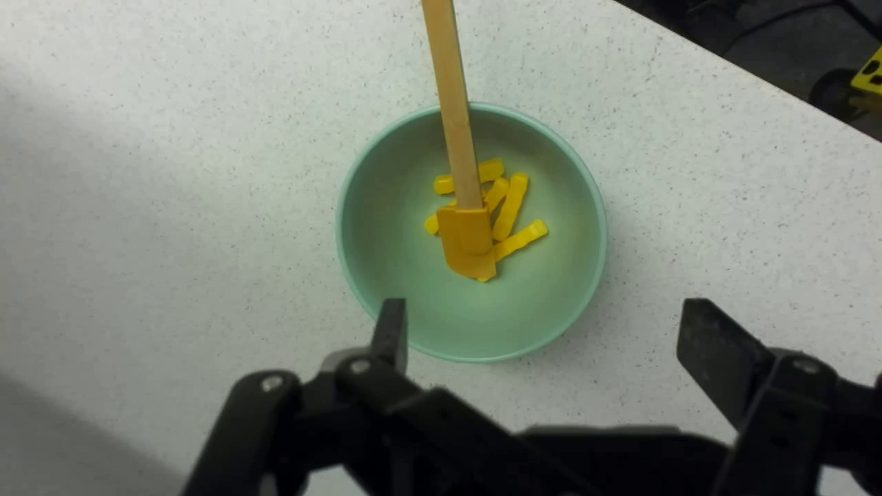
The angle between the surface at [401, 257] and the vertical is 30°.
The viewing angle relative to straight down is 21°.
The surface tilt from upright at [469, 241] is 62°.
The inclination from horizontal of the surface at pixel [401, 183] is 58°.
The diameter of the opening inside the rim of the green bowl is 15.8 centimetres.
